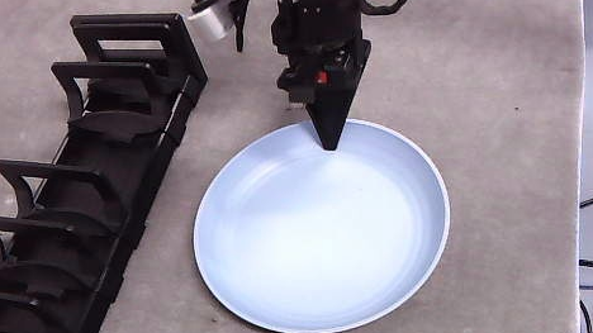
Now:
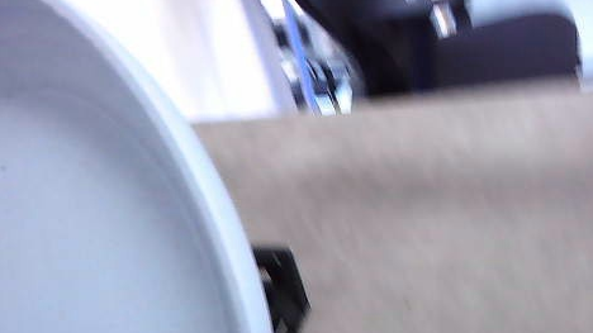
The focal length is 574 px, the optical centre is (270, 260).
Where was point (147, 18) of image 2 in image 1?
out of view
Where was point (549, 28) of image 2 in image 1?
out of view
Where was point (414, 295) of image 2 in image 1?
hidden
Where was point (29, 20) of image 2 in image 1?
out of view
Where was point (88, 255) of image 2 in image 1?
out of view
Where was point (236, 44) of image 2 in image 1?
out of view
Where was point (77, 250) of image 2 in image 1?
out of view
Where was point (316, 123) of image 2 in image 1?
out of view
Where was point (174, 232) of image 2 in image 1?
out of view
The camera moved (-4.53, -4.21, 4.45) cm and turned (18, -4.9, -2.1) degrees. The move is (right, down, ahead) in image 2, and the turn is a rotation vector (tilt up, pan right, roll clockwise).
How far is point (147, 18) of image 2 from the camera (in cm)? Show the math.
In image 1: out of view, so can't triangulate
Depth: about 103.8 cm
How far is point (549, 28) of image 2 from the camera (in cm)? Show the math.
In image 1: out of view, so can't triangulate
Depth: about 138.0 cm
